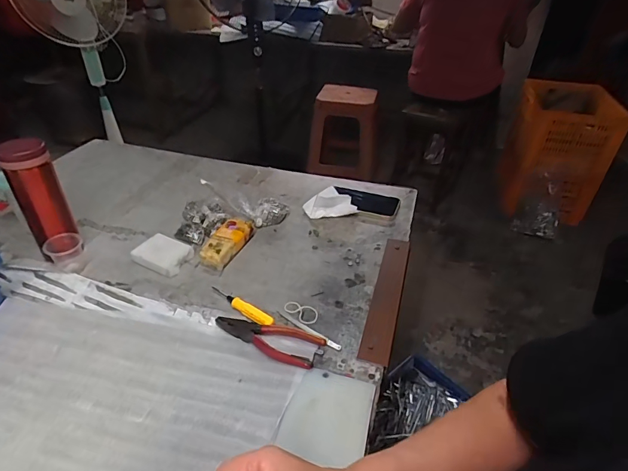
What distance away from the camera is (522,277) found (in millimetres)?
1383

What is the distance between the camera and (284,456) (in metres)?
0.311

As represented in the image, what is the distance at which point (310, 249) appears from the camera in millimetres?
661

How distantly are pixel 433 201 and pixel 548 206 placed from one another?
16.83 inches

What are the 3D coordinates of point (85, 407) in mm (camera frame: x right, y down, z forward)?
(-248, 187, 435)

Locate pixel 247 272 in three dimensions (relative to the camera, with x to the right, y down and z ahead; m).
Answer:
(-0.102, 0.057, 0.619)

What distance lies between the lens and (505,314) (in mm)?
1292

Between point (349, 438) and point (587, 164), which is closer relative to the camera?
point (349, 438)

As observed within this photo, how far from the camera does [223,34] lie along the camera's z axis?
5.826 feet

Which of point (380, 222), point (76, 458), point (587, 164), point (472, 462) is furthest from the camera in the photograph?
point (587, 164)

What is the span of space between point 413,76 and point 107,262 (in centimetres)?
130.0

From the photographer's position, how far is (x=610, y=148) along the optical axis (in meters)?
1.376

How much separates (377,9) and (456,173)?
0.799 metres

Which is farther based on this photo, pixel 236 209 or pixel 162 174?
pixel 162 174

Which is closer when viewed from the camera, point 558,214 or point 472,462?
point 472,462

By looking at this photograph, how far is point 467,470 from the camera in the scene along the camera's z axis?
329 mm

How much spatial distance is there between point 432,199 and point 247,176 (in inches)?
42.19

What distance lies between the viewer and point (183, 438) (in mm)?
409

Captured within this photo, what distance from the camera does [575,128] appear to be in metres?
1.348

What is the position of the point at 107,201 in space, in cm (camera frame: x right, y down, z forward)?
(-38.6, -6.3, 74.7)

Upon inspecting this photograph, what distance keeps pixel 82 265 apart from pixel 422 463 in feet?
1.807

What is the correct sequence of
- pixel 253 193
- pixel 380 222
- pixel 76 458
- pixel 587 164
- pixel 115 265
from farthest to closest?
1. pixel 587 164
2. pixel 253 193
3. pixel 380 222
4. pixel 115 265
5. pixel 76 458

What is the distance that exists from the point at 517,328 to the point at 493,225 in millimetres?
498
